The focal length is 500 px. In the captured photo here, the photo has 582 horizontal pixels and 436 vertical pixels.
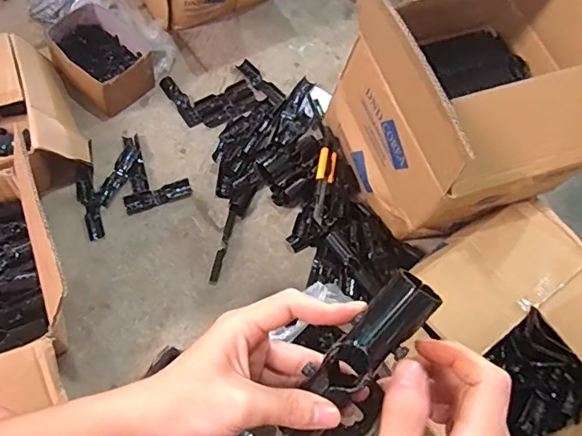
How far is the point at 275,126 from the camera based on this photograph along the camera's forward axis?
1005 mm

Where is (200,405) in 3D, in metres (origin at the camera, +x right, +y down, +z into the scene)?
(-0.056, 0.112, 0.295)

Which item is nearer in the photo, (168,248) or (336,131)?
(168,248)

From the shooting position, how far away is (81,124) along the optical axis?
3.114 feet

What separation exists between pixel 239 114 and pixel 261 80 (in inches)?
4.20

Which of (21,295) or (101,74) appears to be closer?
(21,295)

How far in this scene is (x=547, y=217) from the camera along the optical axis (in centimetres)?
90.3

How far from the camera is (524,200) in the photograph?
0.908m

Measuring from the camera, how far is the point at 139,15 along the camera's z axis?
3.524 feet

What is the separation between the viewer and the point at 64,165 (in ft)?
2.866

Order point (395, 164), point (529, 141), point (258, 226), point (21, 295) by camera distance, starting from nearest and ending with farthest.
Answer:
point (21, 295)
point (529, 141)
point (395, 164)
point (258, 226)

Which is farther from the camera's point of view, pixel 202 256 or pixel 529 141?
pixel 202 256

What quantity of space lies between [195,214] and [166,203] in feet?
0.192

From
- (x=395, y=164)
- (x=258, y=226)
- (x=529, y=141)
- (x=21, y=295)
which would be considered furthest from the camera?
(x=258, y=226)

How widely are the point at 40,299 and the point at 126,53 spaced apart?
1.919ft

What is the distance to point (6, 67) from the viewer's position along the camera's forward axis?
2.692ft

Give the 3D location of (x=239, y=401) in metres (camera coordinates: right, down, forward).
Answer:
(-0.032, 0.109, 0.299)

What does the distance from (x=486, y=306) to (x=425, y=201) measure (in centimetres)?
18.3

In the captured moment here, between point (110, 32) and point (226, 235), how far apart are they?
0.516 meters

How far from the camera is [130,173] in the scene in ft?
2.990

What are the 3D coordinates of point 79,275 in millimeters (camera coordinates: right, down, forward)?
(-363, 99, 807)

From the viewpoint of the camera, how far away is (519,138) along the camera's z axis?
747 mm

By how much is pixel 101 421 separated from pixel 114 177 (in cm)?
67.4
